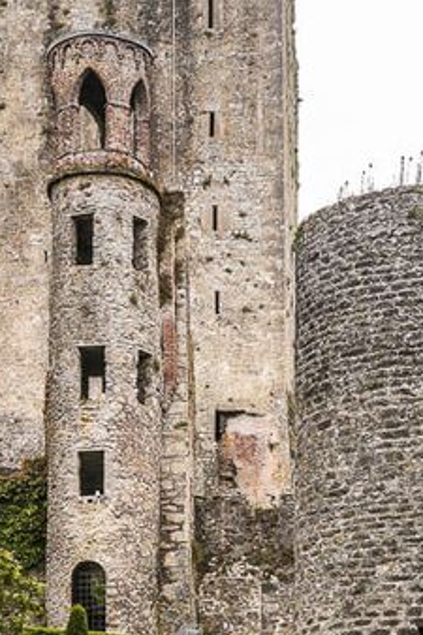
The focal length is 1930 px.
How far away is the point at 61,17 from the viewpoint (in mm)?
53978

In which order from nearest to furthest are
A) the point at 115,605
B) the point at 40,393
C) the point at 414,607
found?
1. the point at 414,607
2. the point at 115,605
3. the point at 40,393

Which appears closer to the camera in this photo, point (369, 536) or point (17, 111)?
point (369, 536)

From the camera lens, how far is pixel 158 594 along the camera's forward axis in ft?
136

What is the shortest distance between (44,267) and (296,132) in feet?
34.2

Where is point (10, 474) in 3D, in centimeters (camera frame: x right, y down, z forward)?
(-485, 379, 4628)

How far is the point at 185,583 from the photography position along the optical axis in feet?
138

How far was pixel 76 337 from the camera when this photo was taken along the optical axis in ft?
137

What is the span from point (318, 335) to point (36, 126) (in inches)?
1232

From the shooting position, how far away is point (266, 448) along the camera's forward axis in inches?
1954

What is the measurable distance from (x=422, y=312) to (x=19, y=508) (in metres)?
23.0

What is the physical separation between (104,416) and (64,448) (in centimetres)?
109

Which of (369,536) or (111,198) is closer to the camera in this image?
(369,536)

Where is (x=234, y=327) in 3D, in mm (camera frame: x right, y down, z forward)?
(599, 276, 51366)

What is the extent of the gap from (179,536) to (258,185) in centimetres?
1346

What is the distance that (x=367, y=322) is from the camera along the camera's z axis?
22591mm

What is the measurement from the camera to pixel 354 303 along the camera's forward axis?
22715 mm

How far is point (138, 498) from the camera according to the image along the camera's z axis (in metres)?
41.2

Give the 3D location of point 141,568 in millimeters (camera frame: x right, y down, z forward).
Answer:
(-1478, 5345, 40912)

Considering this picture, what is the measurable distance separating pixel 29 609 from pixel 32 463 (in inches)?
460

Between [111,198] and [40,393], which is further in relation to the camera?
[40,393]

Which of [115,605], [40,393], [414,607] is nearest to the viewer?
[414,607]

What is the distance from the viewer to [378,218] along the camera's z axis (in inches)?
895
